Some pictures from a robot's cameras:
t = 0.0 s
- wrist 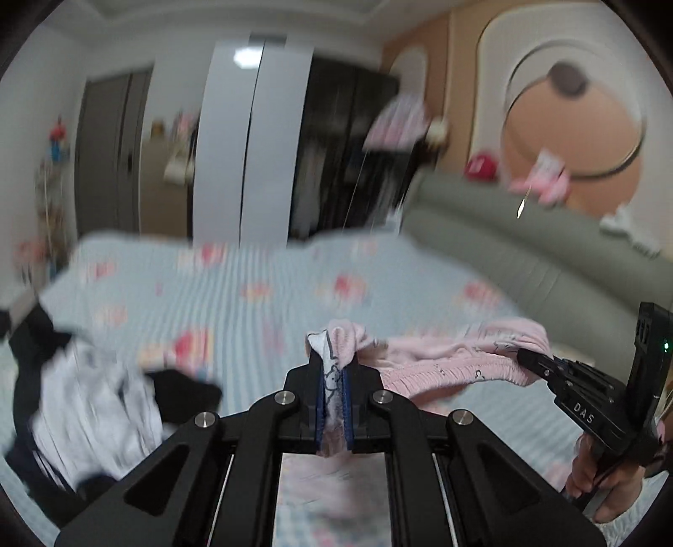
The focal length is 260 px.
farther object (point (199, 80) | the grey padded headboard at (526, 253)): point (199, 80)
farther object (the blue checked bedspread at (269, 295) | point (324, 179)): point (324, 179)
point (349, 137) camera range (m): 1.735
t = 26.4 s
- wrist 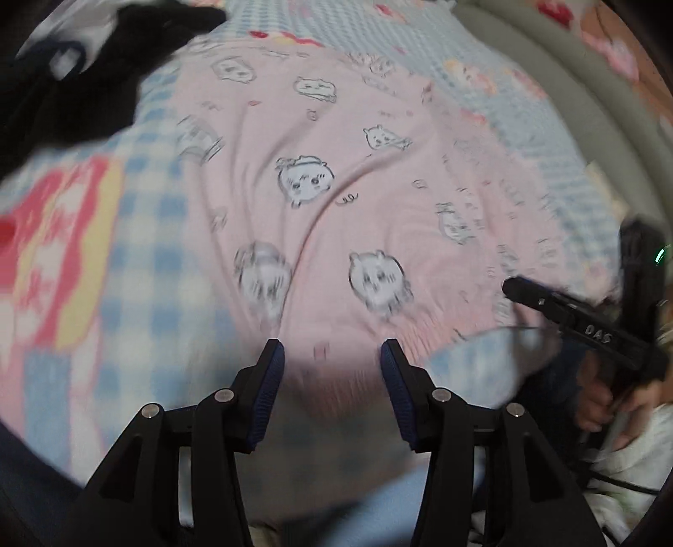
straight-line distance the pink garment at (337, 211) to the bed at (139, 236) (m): 0.108
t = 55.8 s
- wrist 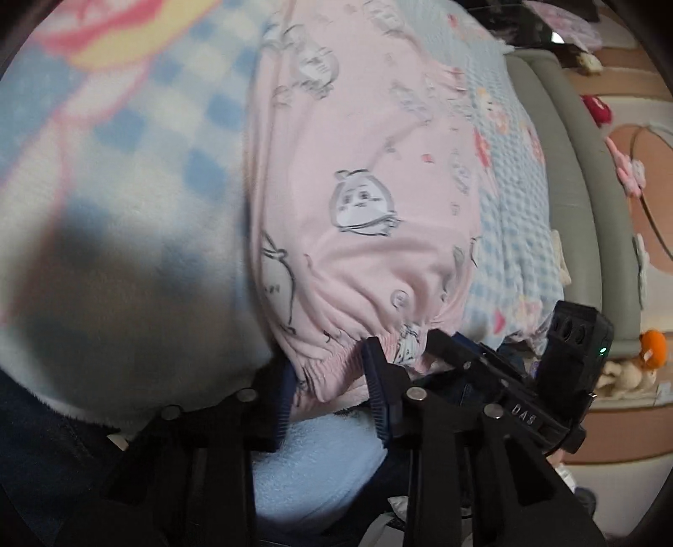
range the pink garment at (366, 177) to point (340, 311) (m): 0.061
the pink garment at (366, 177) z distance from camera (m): 0.110
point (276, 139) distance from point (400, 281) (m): 0.086
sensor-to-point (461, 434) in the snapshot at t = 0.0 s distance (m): 0.064
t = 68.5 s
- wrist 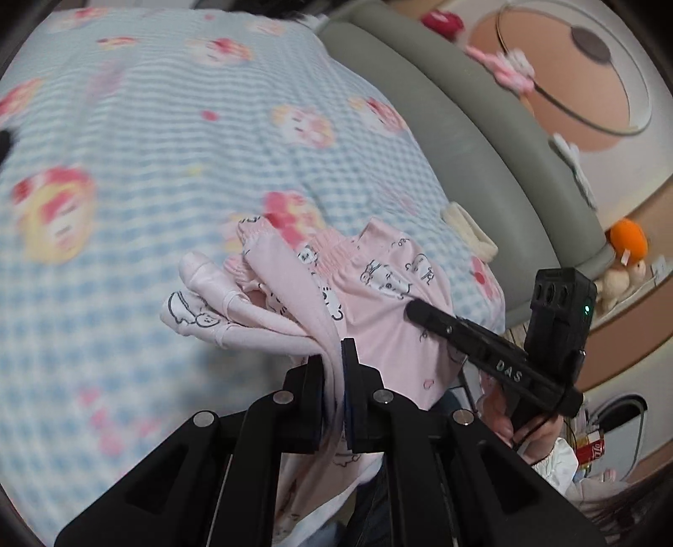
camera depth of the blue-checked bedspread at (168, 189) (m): 0.238
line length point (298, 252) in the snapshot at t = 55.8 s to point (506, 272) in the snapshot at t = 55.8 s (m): 0.364
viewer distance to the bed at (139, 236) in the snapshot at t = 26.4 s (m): 0.100
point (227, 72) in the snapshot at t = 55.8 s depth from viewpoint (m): 0.066
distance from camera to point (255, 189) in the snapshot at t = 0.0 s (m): 1.687
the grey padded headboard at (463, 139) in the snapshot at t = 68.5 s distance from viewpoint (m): 0.621
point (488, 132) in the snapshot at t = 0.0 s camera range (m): 1.010
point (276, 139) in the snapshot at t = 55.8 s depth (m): 0.076
